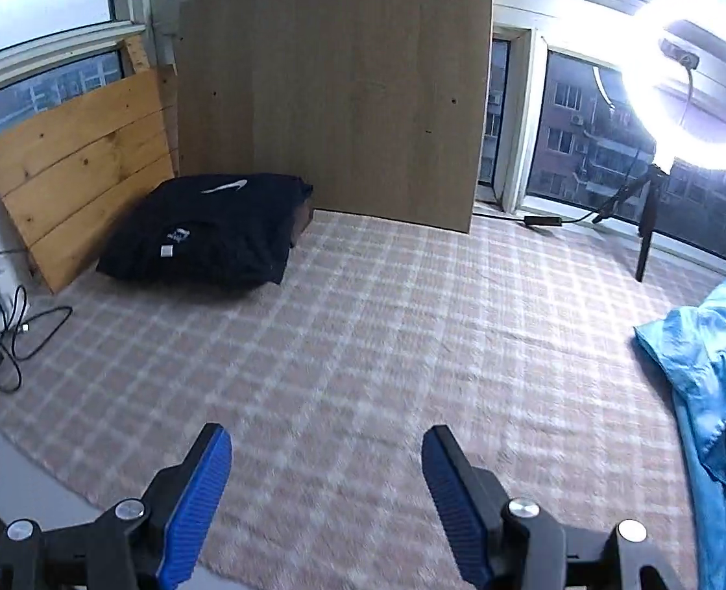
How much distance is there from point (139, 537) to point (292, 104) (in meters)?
0.661

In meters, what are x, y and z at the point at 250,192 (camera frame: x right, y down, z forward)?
(-0.158, -0.149, 0.542)

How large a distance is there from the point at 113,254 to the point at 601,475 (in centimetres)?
63.0

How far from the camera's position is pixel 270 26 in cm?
54.2

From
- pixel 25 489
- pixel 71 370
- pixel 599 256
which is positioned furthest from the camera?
pixel 599 256

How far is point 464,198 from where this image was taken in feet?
1.967

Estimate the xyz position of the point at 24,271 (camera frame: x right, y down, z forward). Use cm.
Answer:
(-50.6, -4.9, 44.3)

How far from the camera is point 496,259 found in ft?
1.746

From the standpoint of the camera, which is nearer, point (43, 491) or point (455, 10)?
point (43, 491)

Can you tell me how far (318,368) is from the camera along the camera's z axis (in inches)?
14.51

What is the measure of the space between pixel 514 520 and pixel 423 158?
588 mm

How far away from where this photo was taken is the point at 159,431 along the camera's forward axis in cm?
30.1

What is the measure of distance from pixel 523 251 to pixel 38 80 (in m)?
0.838

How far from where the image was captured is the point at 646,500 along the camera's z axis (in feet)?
0.828

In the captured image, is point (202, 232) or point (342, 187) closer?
point (202, 232)

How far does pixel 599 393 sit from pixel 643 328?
0.133 meters

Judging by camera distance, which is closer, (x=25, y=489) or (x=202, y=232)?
(x=25, y=489)

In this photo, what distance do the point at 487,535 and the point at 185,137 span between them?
79.9 cm

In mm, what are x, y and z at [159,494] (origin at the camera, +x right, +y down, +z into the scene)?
(-45, 44, 73)

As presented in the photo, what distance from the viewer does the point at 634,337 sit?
41.7 centimetres

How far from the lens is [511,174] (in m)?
0.651

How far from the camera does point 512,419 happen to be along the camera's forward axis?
328 mm

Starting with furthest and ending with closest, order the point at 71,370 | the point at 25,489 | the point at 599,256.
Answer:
the point at 599,256 → the point at 71,370 → the point at 25,489
